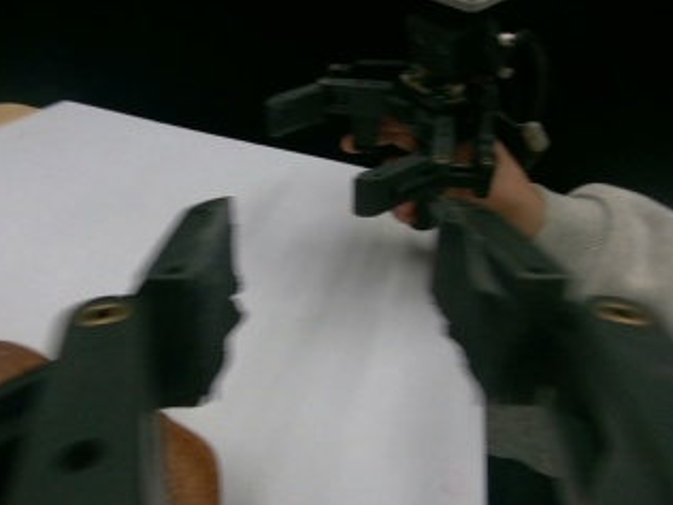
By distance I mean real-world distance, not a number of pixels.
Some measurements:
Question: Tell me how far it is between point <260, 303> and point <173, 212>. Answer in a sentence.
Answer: The straight-line distance between point <260, 303> and point <173, 212> is 0.129 m.

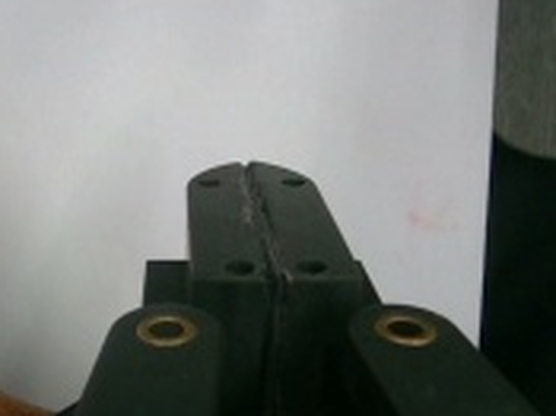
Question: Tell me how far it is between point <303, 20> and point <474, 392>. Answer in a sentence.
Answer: The straight-line distance between point <303, 20> and point <474, 392> is 0.140 m.

